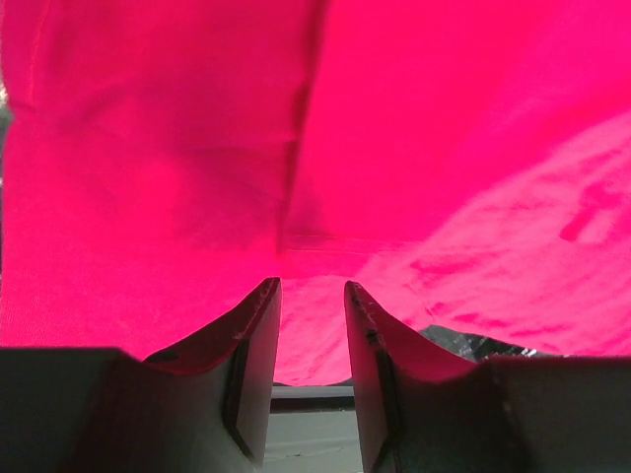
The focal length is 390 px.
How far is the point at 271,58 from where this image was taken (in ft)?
0.374

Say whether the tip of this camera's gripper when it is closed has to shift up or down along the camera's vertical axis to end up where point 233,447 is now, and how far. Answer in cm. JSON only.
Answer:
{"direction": "down", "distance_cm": 2.3}

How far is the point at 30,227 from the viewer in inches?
4.90

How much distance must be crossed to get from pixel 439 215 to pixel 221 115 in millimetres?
98

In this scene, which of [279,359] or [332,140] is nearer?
[332,140]

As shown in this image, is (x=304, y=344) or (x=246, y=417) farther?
(x=304, y=344)

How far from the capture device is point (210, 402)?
6.0 centimetres

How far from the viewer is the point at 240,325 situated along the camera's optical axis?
9.7 cm

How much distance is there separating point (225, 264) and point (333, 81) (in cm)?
8.5

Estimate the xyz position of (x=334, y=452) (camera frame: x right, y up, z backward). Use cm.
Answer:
(1.6, -18.9, -33.8)

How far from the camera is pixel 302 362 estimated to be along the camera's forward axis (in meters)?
0.228

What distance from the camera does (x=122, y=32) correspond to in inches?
3.85

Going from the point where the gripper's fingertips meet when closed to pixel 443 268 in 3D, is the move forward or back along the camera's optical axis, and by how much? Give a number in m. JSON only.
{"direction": "forward", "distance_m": 0.054}

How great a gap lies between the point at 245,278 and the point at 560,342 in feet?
0.965

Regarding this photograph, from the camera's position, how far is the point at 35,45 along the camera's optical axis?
0.307ft

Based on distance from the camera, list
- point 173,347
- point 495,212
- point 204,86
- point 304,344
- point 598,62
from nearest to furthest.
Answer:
point 173,347
point 204,86
point 598,62
point 495,212
point 304,344

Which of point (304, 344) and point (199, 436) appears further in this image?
point (304, 344)

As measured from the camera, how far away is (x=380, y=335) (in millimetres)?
92

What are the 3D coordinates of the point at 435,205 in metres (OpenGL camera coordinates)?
(0.050, 0.015, -0.164)

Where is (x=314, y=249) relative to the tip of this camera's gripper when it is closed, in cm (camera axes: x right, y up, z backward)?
(0.1, 1.5, -1.4)

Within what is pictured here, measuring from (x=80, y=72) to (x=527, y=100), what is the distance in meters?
0.151

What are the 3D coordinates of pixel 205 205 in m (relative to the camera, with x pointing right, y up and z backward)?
(-0.041, 0.013, -0.140)

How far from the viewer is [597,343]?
1.119 feet

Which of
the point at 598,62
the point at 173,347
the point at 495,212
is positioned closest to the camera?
the point at 173,347

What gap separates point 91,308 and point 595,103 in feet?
0.720

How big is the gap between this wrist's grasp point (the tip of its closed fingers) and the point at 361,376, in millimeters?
41

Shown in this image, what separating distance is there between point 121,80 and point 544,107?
151 millimetres
